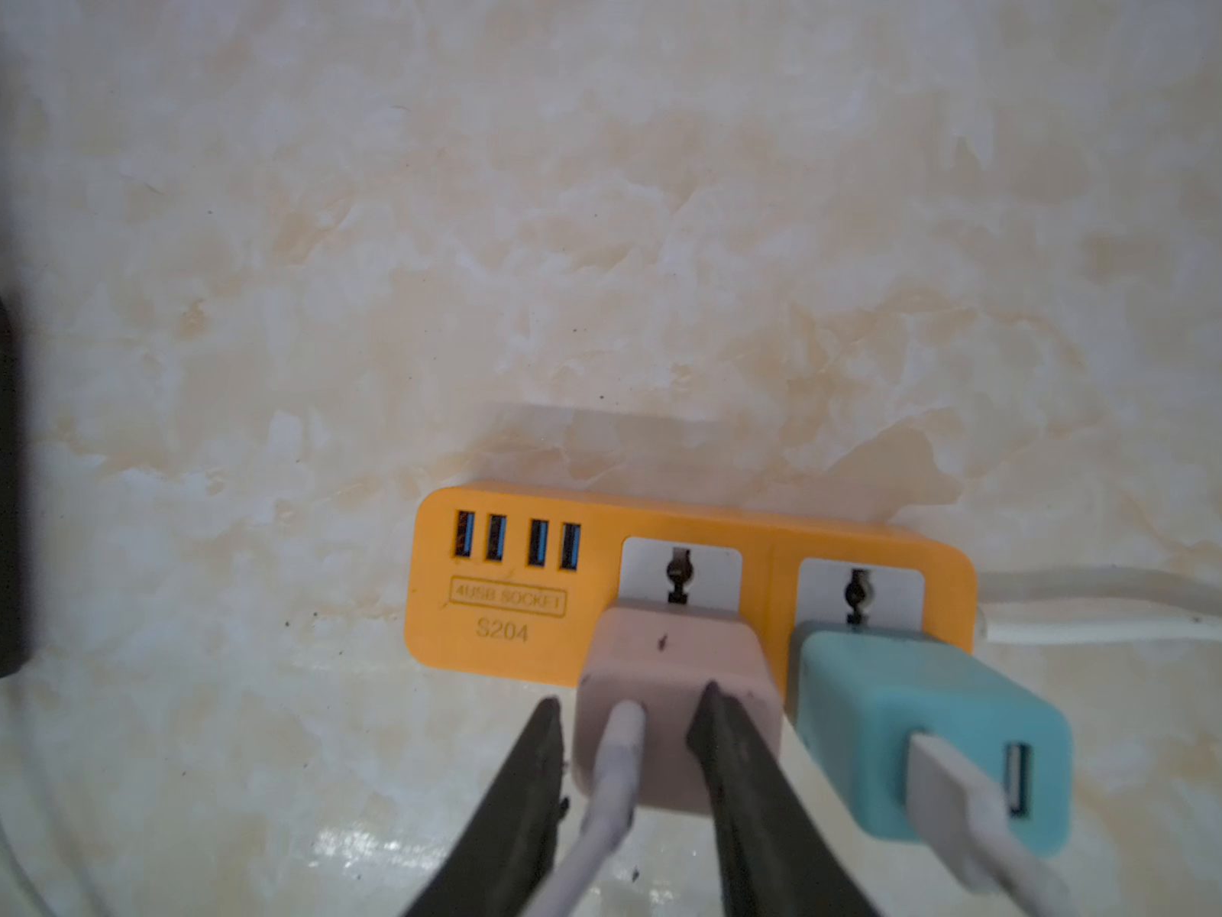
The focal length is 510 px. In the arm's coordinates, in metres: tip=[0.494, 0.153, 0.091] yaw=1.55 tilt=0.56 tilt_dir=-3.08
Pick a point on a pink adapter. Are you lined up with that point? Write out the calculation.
Pink adapter: at (670, 652)
Spot straight below the gripper: (643, 732)
Gap right in the picture ≈ 0.006 m
Gap up in the picture ≈ 0.010 m
Picture right, in the arm's axes = (cos(yaw), sin(yaw)) = (cos(1.55), sin(1.55)) = (0.021, 1.000)
Picture up, in the arm's axes = (-sin(yaw), cos(yaw)) = (-1.000, 0.021)
Move = gap right × picture right + gap up × picture up = 0.006 × (0.021, 1.000) + 0.010 × (-1.000, 0.021) = (-0.010, 0.006) m
New position = tip + move = (0.494, 0.153) + (-0.010, 0.006) = (0.484, 0.159) m
Distance to move = √((-0.010)² + 0.006²) = 0.012 m
Lined up (within 0.02 m)? 0.012 < 0.02, so yes
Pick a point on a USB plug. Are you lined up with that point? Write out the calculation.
USB plug: at (620, 733)
Spot straight below the gripper: (643, 732)
Gap right in the picture ≈ -0.003 m
Gap up in the picture ≈ 0.004 m
Picture right, in the arm's axes = (cos(yaw), sin(yaw)) = (cos(1.55), sin(1.55)) = (0.021, 1.000)
Picture up, in the arm's axes = (-sin(yaw), cos(yaw)) = (-1.000, 0.021)
Move = gap right × picture right + gap up × picture up = -0.003 × (0.021, 1.000) + 0.004 × (-1.000, 0.021) = (-0.004, -0.003) m
New position = tip + move = (0.494, 0.153) + (-0.004, -0.003) = (0.490, 0.150) m
Distance to move = √((-0.004)² + (-0.003)²) = 0.005 m
Lined up (within 0.02 m)? 0.005 < 0.02, so yes
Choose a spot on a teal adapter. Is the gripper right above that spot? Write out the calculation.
Teal adapter: at (930, 714)
Spot straight below the gripper: (643, 732)
Gap right in the picture ≈ 0.056 m
Gap up in the picture ≈ 0.002 m
Picture right, in the arm's axes = (cos(yaw), sin(yaw)) = (cos(1.55), sin(1.55)) = (0.021, 1.000)
Picture up, in the arm's axes = (-sin(yaw), cos(yaw)) = (-1.000, 0.021)
Move = gap right × picture right + gap up × picture up = 0.056 × (0.021, 1.000) + 0.002 × (-1.000, 0.021) = (-0.001, 0.056) m
New position = tip + move = (0.494, 0.153) + (-0.001, 0.056) = (0.493, 0.209) m
Distance to move = √((-0.001)² + 0.056²) = 0.056 m
Lined up (within 0.02 m)? 0.056 ≥ 0.02, so no
